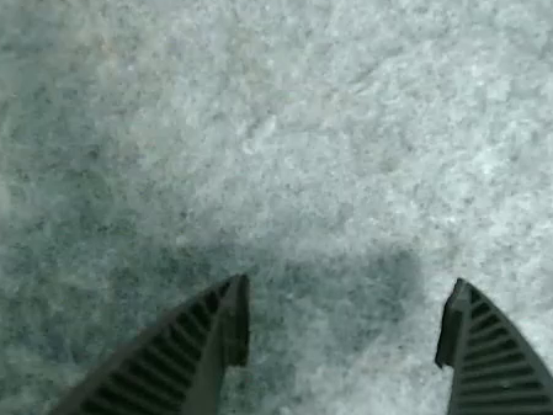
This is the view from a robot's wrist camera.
> Tell which is farther away: the spot at [291, 80] or the spot at [453, 301].
[a] the spot at [291, 80]
[b] the spot at [453, 301]
[a]
> Is the spot at [219, 158] or the spot at [193, 368] the nearer one?
[a] the spot at [219, 158]
[b] the spot at [193, 368]
[b]
> Tell me if the spot at [57, 88] is beyond 7.7 cm from the camera.
[a] Yes
[b] No
[a]
> What's the depth to the spot at [83, 100]?
[a] 1.9 cm
[b] 7.6 cm
[c] 15.1 cm
[d] 3.8 cm
[c]
> How far is it from the spot at [83, 100] over to the spot at [219, 158]?
[a] 4.1 cm
[b] 16.5 cm
[c] 8.2 cm
[d] 32.9 cm
[a]
> What's the 3D distance the spot at [453, 301] to the spot at [233, 144]?
[a] 2.0 cm
[b] 3.7 cm
[c] 1.1 cm
[d] 6.7 cm
[d]
> i need the depth for the spot at [233, 144]
[a] 9.8 cm
[b] 14.6 cm
[b]
> Now find how far the spot at [193, 368] is from the spot at [57, 88].
[a] 27.1 cm
[b] 9.3 cm
[c] 15.8 cm
[b]
